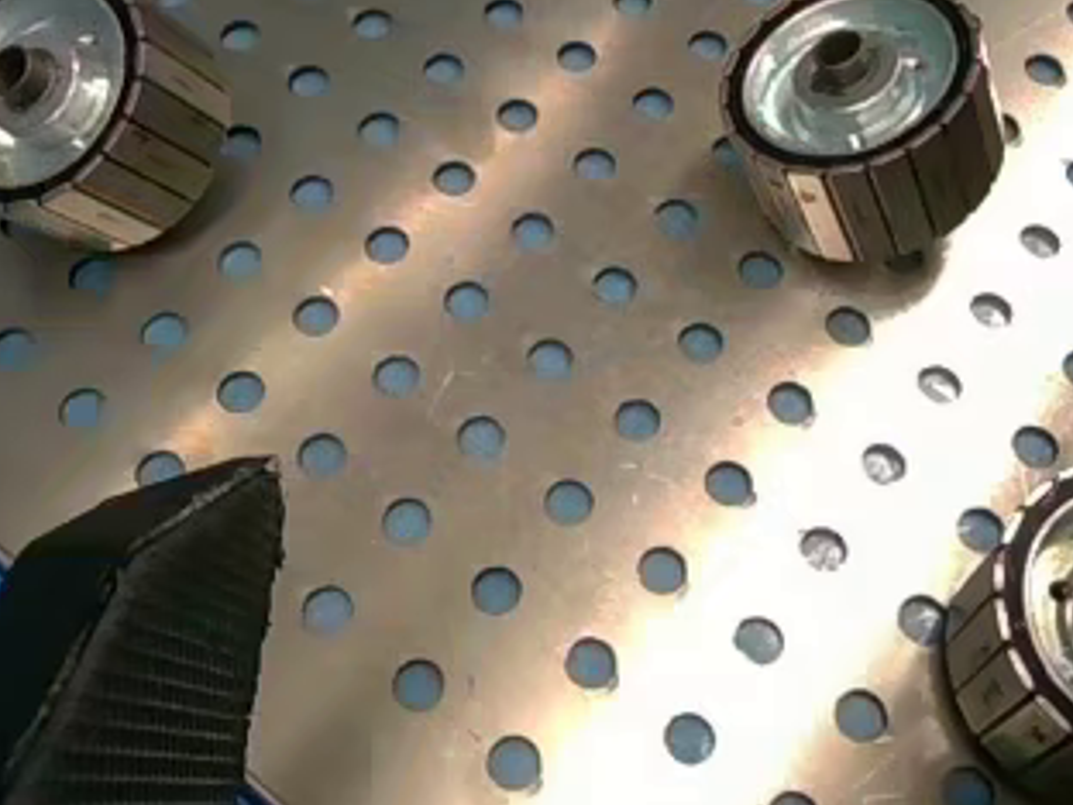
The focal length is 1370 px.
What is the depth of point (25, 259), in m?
0.234
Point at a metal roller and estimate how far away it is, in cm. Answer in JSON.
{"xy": [84, 115], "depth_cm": 21.8}
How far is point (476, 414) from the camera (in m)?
0.217
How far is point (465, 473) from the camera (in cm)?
21.1
